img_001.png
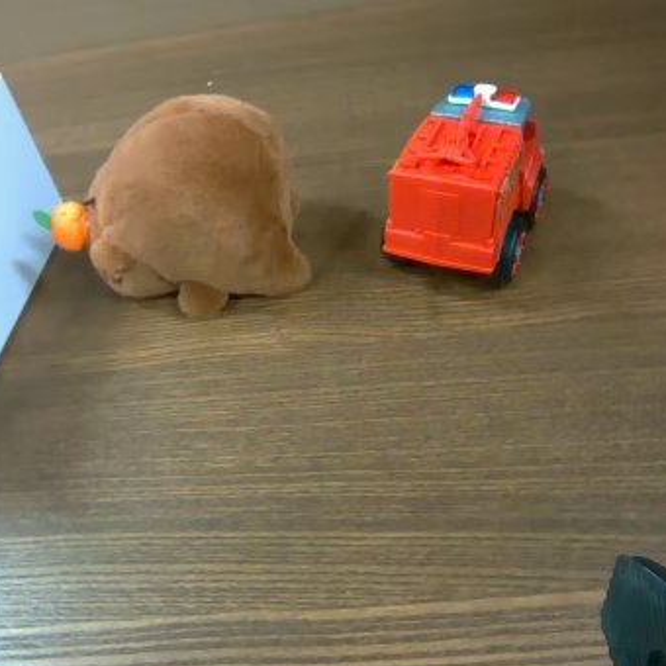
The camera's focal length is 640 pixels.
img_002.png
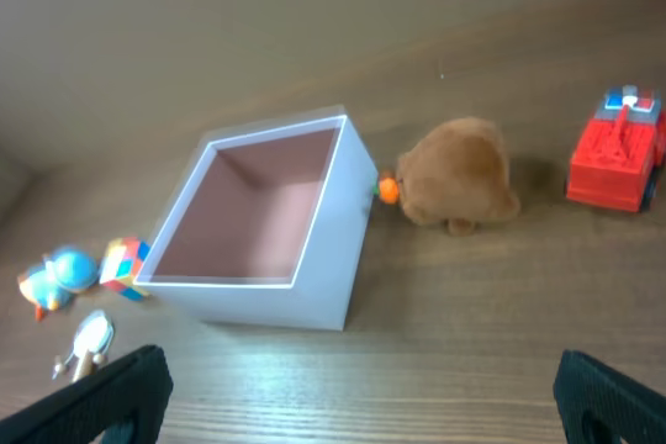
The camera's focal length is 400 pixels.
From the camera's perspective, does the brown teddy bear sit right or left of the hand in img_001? Left
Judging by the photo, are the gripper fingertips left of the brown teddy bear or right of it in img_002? Left
